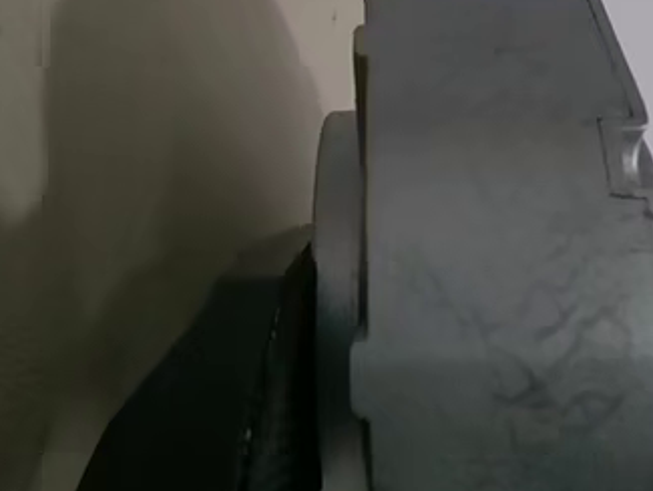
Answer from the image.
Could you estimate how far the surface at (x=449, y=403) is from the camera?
Approximately 7.0 cm
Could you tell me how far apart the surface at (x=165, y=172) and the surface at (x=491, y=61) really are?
Approximately 5.2 cm
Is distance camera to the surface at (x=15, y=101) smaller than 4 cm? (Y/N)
N
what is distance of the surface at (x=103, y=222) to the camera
Approximately 10.1 cm
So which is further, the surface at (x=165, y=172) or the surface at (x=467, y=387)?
The surface at (x=165, y=172)
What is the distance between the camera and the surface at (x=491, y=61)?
Approximately 8.5 cm
